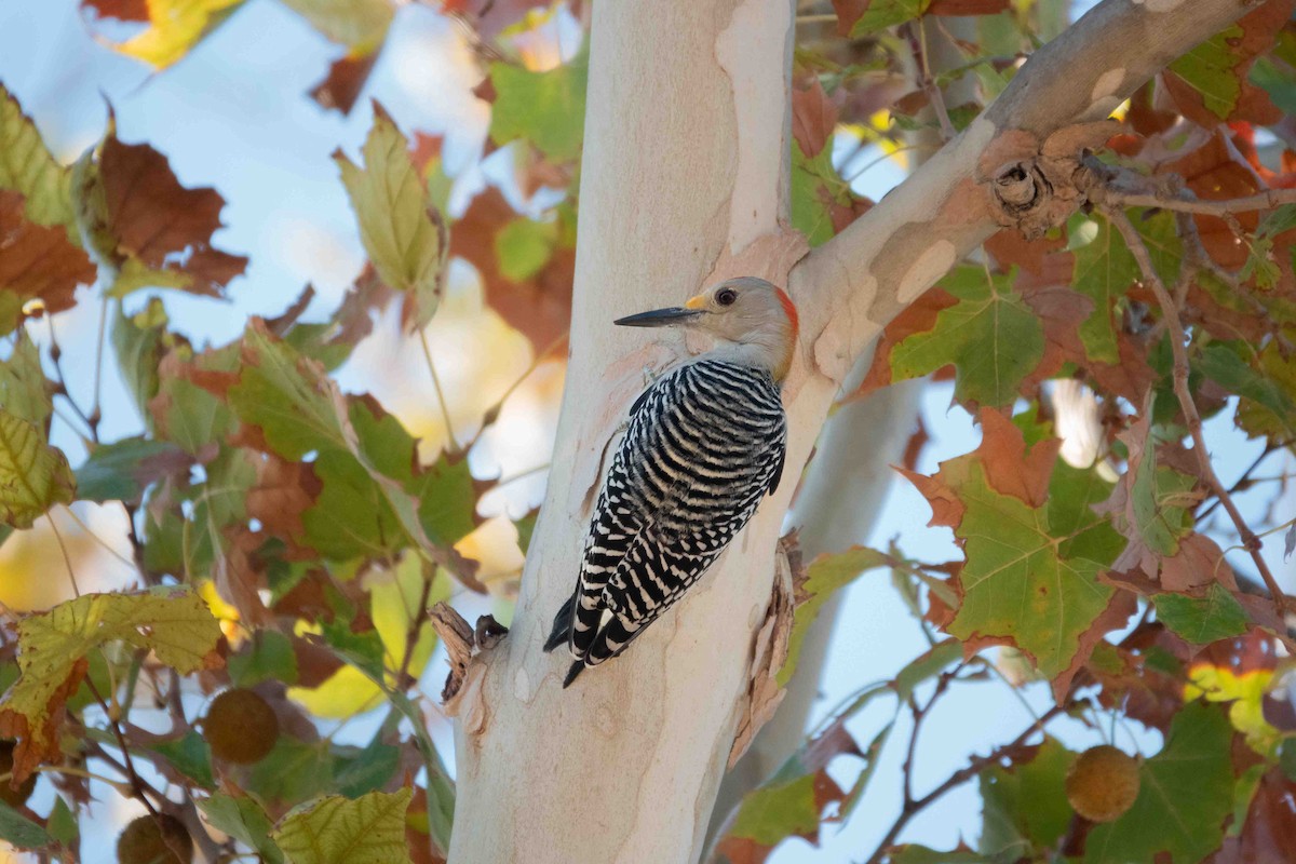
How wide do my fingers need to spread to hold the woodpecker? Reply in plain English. The breadth of the woodpecker is about 73 millimetres.
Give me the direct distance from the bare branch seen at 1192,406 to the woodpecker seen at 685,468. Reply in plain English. Measured point to point, the bare branch seen at 1192,406 and the woodpecker seen at 685,468 are 247 millimetres apart.
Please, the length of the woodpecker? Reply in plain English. The object referred to as the woodpecker is roughly 218 millimetres long.
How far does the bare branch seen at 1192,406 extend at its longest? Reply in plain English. The longest side of the bare branch seen at 1192,406 is approximately 202 millimetres.
